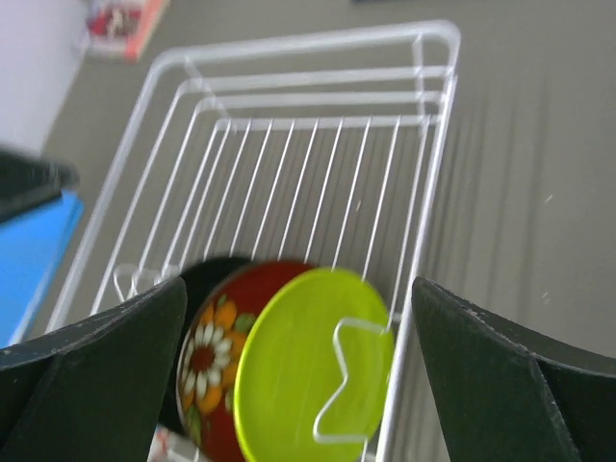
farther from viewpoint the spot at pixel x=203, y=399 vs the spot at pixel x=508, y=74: the spot at pixel x=508, y=74
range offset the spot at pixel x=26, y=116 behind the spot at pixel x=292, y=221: 263 millimetres
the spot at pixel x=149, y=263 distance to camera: 465 millimetres
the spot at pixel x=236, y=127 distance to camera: 482 millimetres
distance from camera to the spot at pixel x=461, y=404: 102 millimetres
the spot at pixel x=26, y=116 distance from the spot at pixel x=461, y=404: 831 millimetres
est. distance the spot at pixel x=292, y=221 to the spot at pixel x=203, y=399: 207 millimetres
